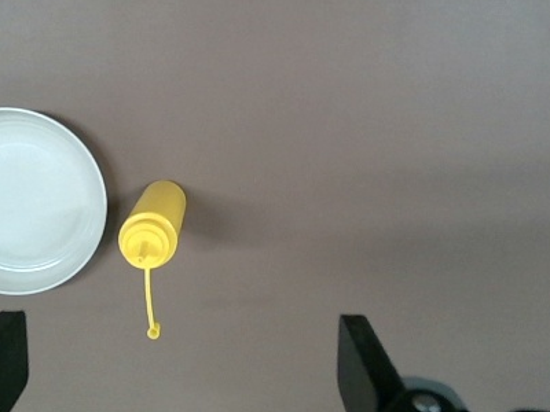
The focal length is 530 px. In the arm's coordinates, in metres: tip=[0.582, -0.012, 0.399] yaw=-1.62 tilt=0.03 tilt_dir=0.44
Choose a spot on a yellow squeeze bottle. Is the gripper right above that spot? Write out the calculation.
Yellow squeeze bottle: pixel (150, 232)
Where the gripper would land: (213, 155)
Gap right in the image ≈ -0.047 m
Gap up in the image ≈ -0.041 m
Image right, in the arm's axes = (cos(yaw), sin(yaw)) = (cos(-1.62), sin(-1.62)) = (-0.049, -0.999)
Image up, in the arm's axes = (-sin(yaw), cos(yaw)) = (0.999, -0.049)
Move = gap right × image right + gap up × image up = -0.047 × (-0.049, -0.999) + (-0.041) × (0.999, -0.049) = (-0.039, 0.049) m
Goal = tip + move = (0.582, -0.012) + (-0.039, 0.049) = (0.543, 0.037) m
Length of the move = √((-0.039)² + 0.049²) = 0.063 m
Lined up (within 0.02 m)? 0.063 ≥ 0.02, so no
